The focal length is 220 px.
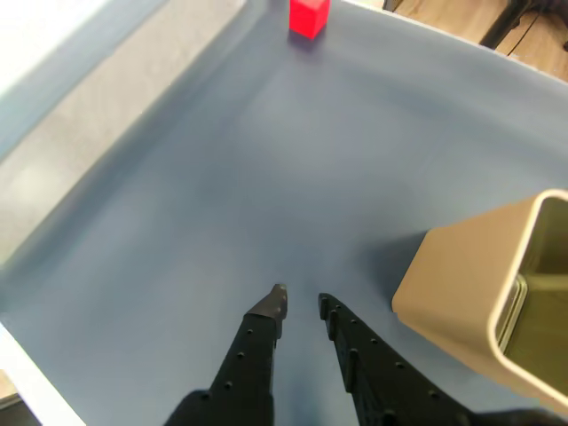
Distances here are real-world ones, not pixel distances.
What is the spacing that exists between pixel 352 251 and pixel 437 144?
0.13 m

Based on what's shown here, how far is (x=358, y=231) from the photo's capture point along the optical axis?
0.624ft

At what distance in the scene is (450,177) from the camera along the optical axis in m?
0.20

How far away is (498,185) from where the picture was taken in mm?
191

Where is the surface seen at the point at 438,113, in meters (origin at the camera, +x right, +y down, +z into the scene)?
(0.153, -0.095, 0.207)

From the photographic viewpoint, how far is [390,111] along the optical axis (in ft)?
0.69

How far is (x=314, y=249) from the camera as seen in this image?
188mm

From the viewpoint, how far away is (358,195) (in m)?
0.20

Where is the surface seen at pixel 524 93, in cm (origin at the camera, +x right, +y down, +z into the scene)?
(24.1, -11.6, 20.6)

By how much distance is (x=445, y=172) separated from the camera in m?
0.20

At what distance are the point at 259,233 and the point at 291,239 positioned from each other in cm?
2.9

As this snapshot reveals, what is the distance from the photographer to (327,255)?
0.614ft

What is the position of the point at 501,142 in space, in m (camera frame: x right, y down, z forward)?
(0.207, -0.065, 0.198)

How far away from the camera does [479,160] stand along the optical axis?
19.7cm

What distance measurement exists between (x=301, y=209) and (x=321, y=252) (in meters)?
0.04

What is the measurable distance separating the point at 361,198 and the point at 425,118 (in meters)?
0.10
